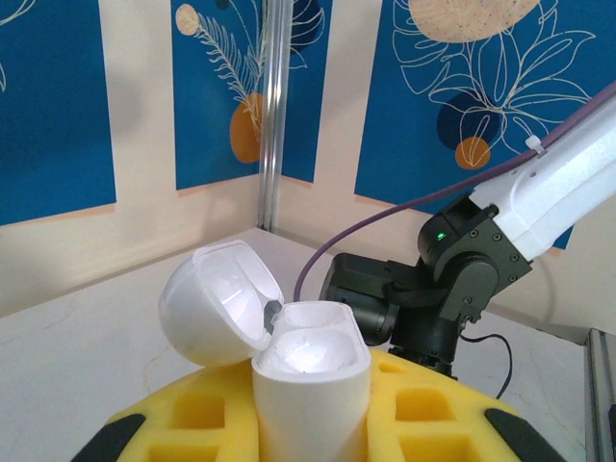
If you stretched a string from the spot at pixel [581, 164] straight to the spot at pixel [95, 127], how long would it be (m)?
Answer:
0.627 meters
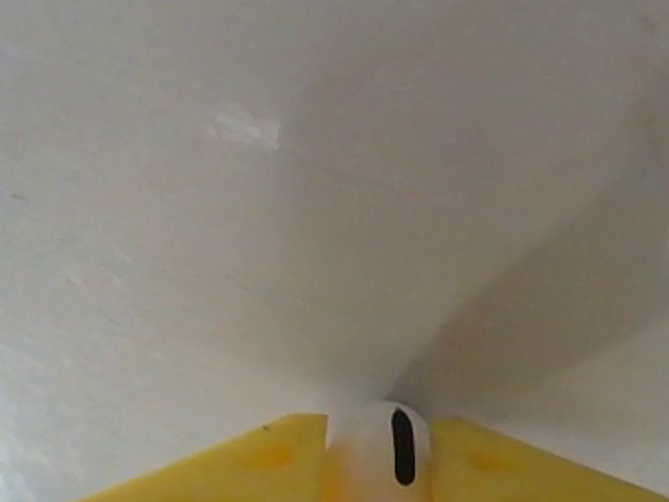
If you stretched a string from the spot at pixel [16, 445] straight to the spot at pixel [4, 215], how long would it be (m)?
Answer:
0.044 meters
